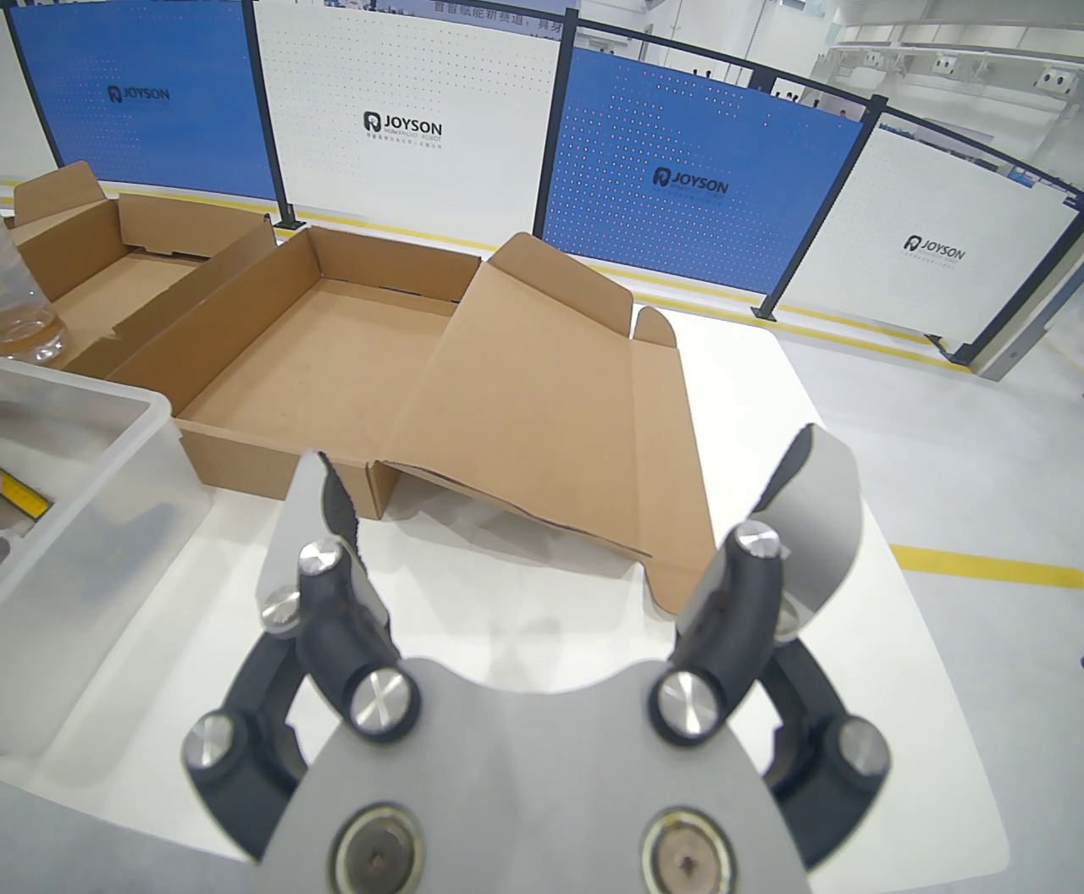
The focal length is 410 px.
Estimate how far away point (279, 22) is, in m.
1.721
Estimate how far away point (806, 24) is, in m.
2.252
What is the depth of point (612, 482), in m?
0.344
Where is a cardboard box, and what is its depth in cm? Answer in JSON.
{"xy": [521, 395], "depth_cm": 35.5}
